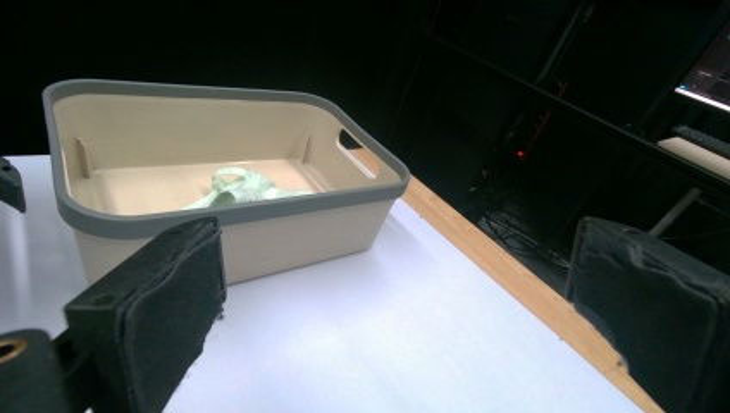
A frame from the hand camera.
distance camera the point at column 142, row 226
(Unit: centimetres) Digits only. 21.2
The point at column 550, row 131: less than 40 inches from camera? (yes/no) No.
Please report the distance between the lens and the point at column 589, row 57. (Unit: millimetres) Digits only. 1605
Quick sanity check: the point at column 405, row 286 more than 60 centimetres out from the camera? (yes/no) No.
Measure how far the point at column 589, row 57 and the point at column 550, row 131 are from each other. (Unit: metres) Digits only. 0.377
